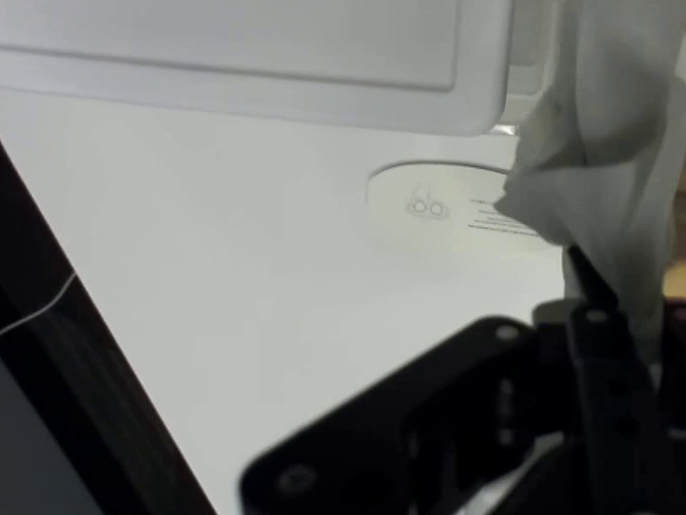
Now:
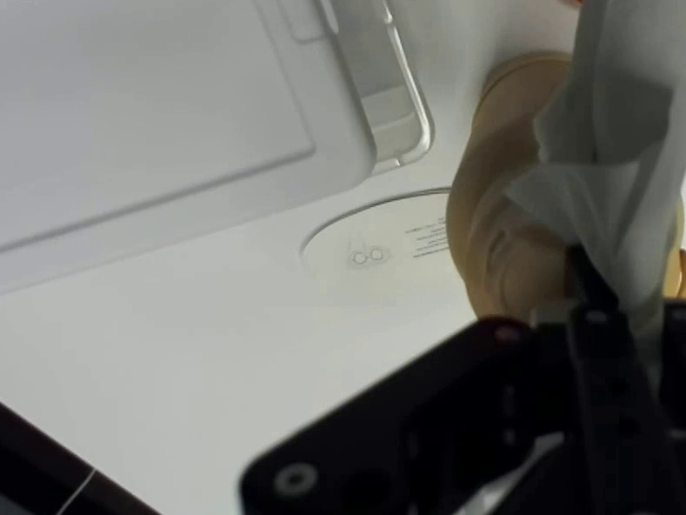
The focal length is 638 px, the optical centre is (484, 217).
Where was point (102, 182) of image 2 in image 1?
[247, 39]
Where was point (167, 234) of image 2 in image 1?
[282, 109]
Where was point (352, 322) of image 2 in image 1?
[384, 262]
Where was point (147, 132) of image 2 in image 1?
[309, 12]
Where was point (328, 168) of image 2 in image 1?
[454, 110]
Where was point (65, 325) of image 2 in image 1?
[124, 157]
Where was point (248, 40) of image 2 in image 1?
out of view
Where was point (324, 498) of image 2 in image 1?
on the gripper
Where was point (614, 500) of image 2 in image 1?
on the gripper
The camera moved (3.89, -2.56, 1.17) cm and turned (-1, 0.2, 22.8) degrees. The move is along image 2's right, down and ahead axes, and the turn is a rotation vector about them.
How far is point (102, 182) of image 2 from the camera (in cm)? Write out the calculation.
In image 1: (247, 39)
Lens distortion: small
With the camera's turn undone = (247, 39) rotated by (1, -0.2, -22.8) degrees = (191, 134)
Parallax in x = 191 - 102 = 89 px
Pixels from centre = 191 - 484 = -293 px
Depth = (focal length * move right - pixels from centre * move ahead) / parallax = (638 * 3.89 - (-293) * 1.17) / 89 = (2481.82 - (-342.81)) / 89 = 2824.63 / 89 = 31.7 cm
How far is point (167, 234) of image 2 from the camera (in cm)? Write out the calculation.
In image 1: (282, 109)
Lens distortion: small
With the camera's turn undone = (282, 109) rotated by (1, -0.2, -22.8) degrees = (251, 185)
Parallax in x = 251 - 167 = 84 px
Pixels from centre = 251 - 484 = -233 px
Depth = (focal length * move right - pixels from centre * move ahead) / parallax = (638 * 3.89 - (-233) * 1.17) / 84 = (2481.82 - (-272.61)) / 84 = 2754.43 / 84 = 32.8 cm
